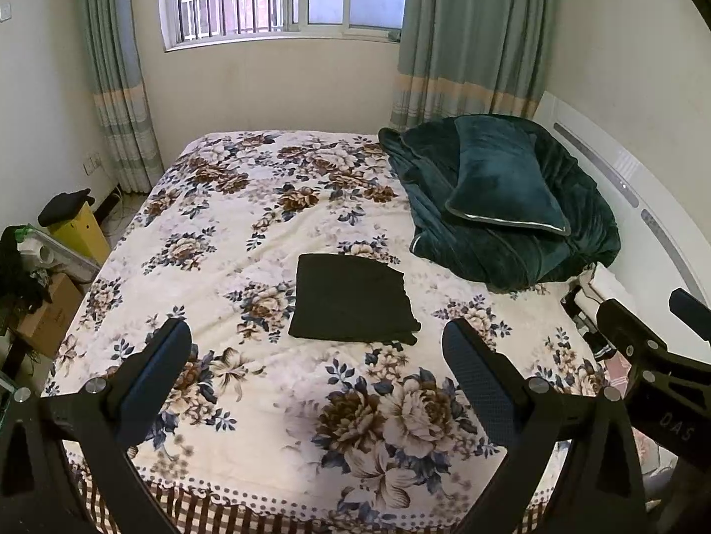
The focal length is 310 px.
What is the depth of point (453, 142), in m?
1.247
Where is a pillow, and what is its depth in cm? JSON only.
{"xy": [502, 186], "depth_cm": 89.3}
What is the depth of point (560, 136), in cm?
130.0
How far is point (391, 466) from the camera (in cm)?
43.5
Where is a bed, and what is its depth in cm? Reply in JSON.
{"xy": [223, 455], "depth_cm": 47.1}
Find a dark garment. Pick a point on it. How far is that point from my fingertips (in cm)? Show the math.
Where the fingertips would meet: pixel (316, 310), depth ~ 13.1 cm
Dark garment: pixel (350, 298), depth ~ 74.5 cm
Forward = object depth - fingertip depth = 74.5 - 13.1 = 61.4 cm
Right of the fingertips ~ 8.3 cm
Down from the fingertips ~ 13.4 cm
Distance = sqrt(forward**2 + right**2 + down**2) = sqrt(61.4**2 + 8.3**2 + 13.4**2) = 63.4 cm
